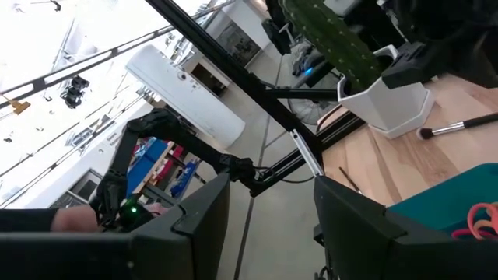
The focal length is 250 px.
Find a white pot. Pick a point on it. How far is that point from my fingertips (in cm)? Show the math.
Where the fingertips would meet: pixel (273, 184), depth ~ 10.9 cm
White pot: pixel (385, 102), depth ~ 47.1 cm
Ahead = object depth - fingertip depth = 47.1 - 10.9 = 36.2 cm
Right of the fingertips ~ 24.5 cm
Down from the fingertips ~ -9.2 cm
Distance = sqrt(ahead**2 + right**2 + down**2) = sqrt(36.2**2 + 24.5**2 + (-9.2)**2) = 44.7 cm
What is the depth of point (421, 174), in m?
0.421
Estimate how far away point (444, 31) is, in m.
0.245
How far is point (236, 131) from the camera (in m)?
4.678
